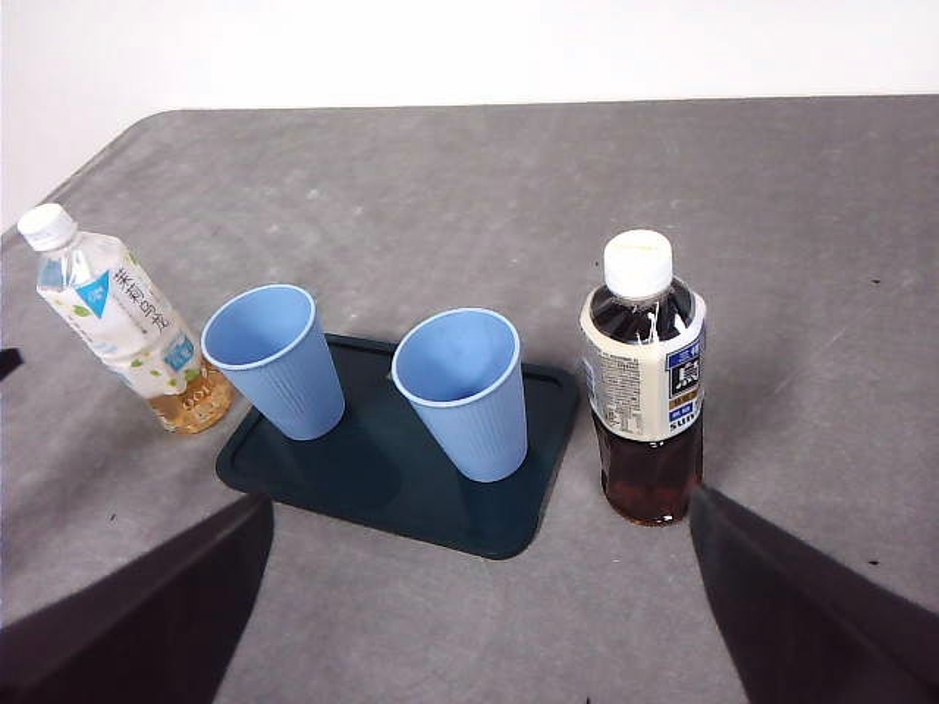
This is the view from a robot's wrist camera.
Is the pale bottle at (125, 330) to the left or right of the dark bottle at (647, 382) in the image?
Left

To reach the dark bottle at (647, 382), which is stationary, would the pale bottle at (125, 330) move closer to the camera or farther from the camera?
Closer

